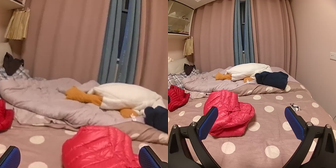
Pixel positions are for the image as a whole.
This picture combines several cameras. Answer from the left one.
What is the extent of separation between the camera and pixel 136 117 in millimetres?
738

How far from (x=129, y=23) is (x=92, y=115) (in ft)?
3.632

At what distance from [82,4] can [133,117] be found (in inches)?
52.64

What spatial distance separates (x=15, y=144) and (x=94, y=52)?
47.96 inches

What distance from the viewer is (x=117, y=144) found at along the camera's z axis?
0.389m

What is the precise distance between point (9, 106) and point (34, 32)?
107.5cm

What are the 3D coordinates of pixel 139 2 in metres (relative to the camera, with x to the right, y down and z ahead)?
(0.596, -0.912, 1.262)

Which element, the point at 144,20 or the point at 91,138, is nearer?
the point at 91,138

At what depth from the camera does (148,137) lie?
640mm

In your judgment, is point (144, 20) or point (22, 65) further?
point (22, 65)

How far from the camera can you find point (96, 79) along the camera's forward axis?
1.502 m

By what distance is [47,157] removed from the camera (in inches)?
18.05

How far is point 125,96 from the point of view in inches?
34.11

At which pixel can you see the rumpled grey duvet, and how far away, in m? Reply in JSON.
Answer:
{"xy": [47, 100], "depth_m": 0.901}

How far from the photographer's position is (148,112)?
0.723 m

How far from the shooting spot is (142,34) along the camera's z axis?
4.269 ft

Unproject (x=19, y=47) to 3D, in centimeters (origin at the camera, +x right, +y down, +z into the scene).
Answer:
(-81.4, -50.0, 163.7)

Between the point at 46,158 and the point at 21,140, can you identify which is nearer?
the point at 46,158
